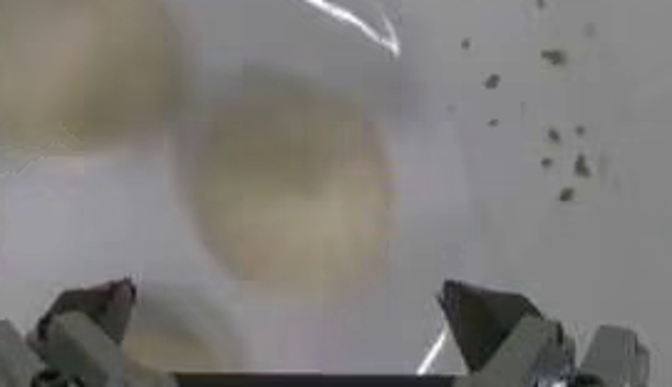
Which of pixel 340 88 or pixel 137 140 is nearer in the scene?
pixel 137 140

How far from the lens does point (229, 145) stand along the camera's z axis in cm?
33.5

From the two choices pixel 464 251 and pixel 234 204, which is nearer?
pixel 234 204

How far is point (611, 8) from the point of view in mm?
434

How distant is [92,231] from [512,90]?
0.211 m

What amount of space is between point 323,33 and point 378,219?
0.084 metres

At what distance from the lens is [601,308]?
15.57 inches

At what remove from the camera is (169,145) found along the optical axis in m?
0.325

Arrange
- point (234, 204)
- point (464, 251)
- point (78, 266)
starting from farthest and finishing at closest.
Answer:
point (464, 251) > point (234, 204) > point (78, 266)

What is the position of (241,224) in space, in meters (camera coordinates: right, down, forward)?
(-0.039, 0.012, 0.331)

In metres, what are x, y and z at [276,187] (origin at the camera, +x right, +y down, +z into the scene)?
(-0.026, -0.003, 0.339)

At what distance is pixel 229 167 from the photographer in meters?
0.333

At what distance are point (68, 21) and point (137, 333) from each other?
0.414ft

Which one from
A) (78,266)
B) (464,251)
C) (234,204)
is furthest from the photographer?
(464,251)

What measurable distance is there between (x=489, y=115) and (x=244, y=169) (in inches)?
5.01

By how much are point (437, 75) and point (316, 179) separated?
0.085 meters

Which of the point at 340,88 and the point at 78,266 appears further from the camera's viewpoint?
the point at 340,88

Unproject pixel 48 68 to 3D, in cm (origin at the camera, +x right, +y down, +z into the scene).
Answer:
(-11.4, -4.9, 30.9)

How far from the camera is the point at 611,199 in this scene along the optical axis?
41.0 cm

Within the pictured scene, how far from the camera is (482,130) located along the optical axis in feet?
1.277

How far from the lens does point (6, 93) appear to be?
0.301 m

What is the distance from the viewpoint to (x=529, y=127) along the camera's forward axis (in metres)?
0.400

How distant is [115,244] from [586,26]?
265 millimetres
